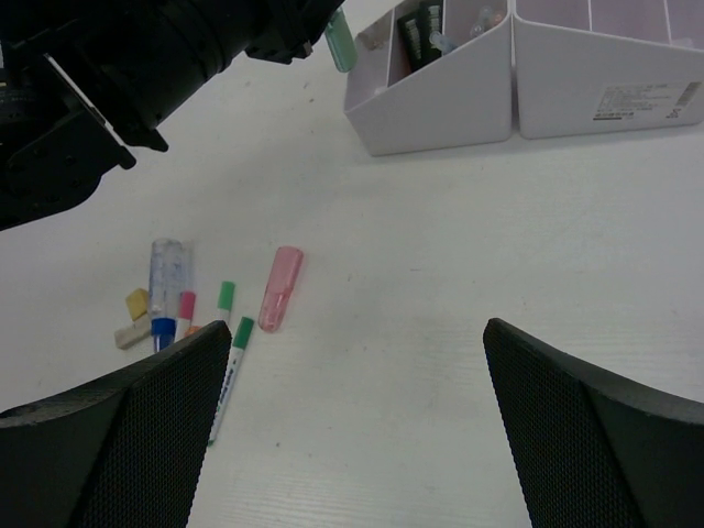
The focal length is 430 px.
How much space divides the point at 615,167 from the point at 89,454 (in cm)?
40.3

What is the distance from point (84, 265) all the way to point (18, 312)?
112 mm

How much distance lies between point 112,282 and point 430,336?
0.386 metres

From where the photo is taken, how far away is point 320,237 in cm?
43.4

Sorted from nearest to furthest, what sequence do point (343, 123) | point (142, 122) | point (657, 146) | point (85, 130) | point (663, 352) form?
1. point (85, 130)
2. point (142, 122)
3. point (663, 352)
4. point (657, 146)
5. point (343, 123)

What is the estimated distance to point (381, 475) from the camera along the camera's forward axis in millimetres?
337

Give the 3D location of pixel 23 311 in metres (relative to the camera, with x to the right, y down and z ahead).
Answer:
(-0.433, 0.053, 0.548)

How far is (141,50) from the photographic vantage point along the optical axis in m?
0.225

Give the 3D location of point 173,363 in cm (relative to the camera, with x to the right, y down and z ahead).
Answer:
(-4.7, 2.3, 10.8)

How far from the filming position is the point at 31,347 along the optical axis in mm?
520

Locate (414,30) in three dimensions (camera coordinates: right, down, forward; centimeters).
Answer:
(4.7, -21.2, 37.8)

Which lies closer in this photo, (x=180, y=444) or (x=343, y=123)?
(x=180, y=444)

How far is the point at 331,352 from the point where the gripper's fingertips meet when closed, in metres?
0.246

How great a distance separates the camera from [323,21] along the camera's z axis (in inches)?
12.40

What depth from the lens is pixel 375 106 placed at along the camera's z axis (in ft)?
1.215

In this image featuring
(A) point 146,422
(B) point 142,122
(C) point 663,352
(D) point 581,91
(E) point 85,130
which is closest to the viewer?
(A) point 146,422

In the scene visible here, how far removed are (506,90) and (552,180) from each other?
89mm

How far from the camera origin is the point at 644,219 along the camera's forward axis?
33.7 centimetres

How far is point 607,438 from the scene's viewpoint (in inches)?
3.11

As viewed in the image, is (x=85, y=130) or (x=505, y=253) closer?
(x=85, y=130)

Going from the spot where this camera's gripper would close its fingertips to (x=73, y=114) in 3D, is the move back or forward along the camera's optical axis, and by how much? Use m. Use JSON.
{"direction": "forward", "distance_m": 0.064}

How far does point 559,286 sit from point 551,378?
0.265 metres

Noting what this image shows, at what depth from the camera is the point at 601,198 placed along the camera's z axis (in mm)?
354

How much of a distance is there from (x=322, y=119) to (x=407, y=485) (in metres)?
0.380

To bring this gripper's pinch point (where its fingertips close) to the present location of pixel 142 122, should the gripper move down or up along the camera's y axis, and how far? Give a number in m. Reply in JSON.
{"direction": "up", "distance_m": 0.103}

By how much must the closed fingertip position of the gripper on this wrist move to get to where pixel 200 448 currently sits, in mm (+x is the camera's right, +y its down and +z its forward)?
(-45, 34, -24)

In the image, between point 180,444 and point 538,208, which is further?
point 538,208
